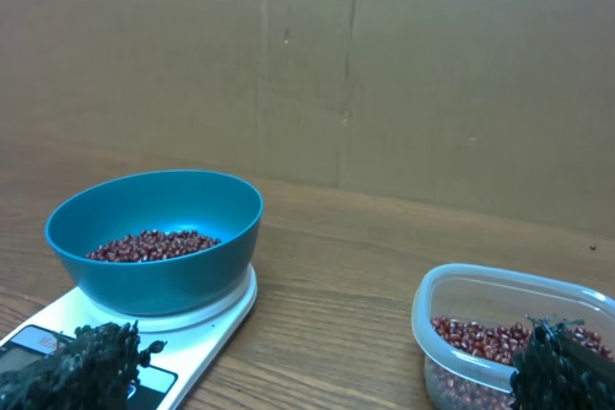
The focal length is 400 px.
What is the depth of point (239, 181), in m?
0.390
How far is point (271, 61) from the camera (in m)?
0.616
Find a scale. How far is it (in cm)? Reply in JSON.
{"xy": [195, 330], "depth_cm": 31.9}
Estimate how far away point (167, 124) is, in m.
0.709
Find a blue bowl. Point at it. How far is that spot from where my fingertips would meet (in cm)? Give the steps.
Where the fingertips would meet: at (331, 345), depth ≈ 9.5 cm
Blue bowl: at (166, 200), depth ≈ 40.8 cm
Forward = object depth - fingertip depth = 40.8 - 9.5 = 31.3 cm
Right of the fingertips ≈ -17.0 cm
Down from the fingertips ≈ -3.4 cm
Distance = sqrt(forward^2 + right^2 + down^2) = sqrt(31.3^2 + (-17.0)^2 + (-3.4)^2) = 35.8 cm
